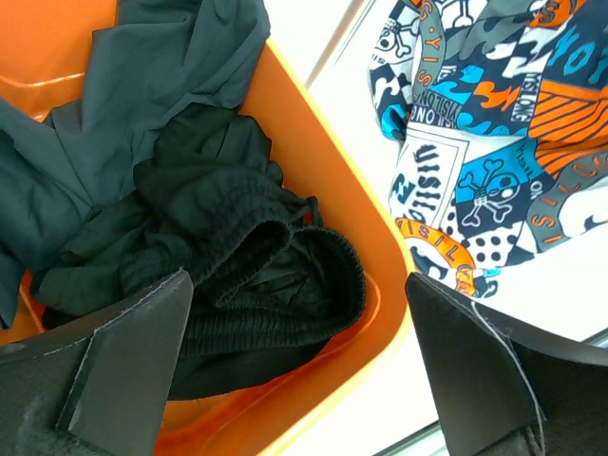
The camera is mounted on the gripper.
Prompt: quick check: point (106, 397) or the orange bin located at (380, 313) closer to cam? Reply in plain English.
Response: Looking at point (106, 397) and the orange bin located at (380, 313), the camera sits closer to point (106, 397).

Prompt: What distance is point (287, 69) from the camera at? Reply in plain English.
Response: The camera's distance to point (287, 69) comes out to 31.6 cm.

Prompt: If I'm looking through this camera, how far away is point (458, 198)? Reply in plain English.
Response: From the viewpoint of this photo, point (458, 198) is 47.0 cm away.

